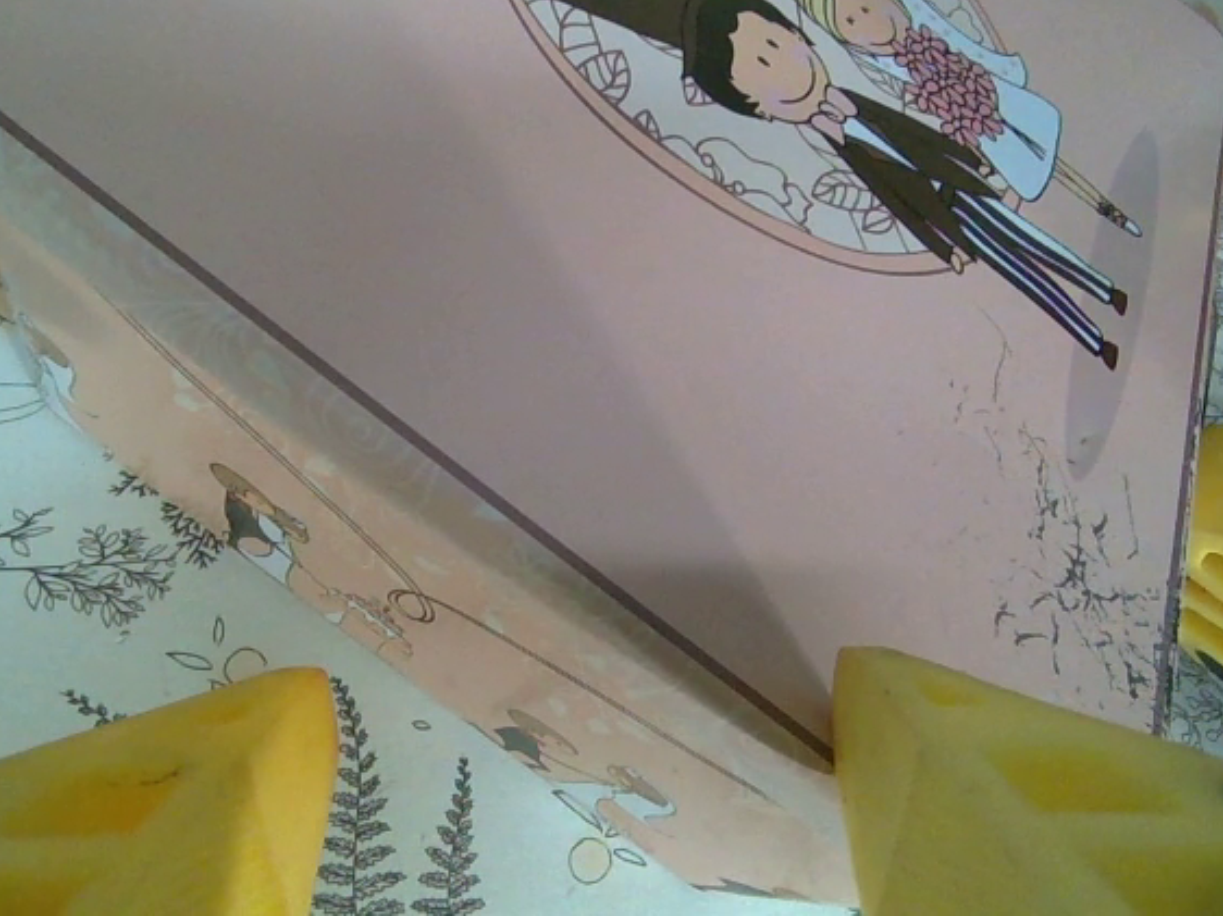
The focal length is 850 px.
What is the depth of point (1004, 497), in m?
0.119
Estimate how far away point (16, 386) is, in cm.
15.8
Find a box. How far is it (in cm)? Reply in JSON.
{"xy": [653, 286], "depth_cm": 11.3}
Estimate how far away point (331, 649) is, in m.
0.158
